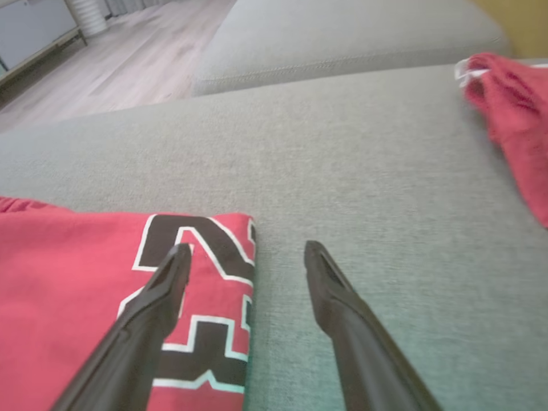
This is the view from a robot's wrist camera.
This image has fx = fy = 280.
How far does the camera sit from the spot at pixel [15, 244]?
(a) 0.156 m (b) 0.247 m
a
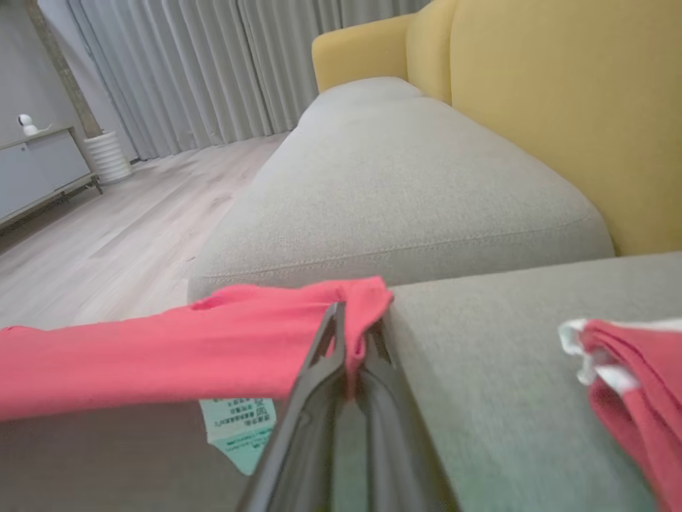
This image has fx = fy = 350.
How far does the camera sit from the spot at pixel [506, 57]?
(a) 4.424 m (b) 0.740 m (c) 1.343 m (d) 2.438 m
b
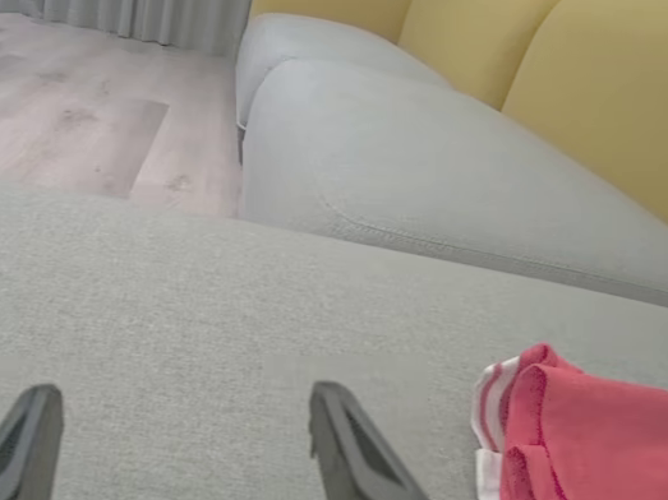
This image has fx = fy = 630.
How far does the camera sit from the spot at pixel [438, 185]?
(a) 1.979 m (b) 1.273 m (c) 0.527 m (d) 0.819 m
d
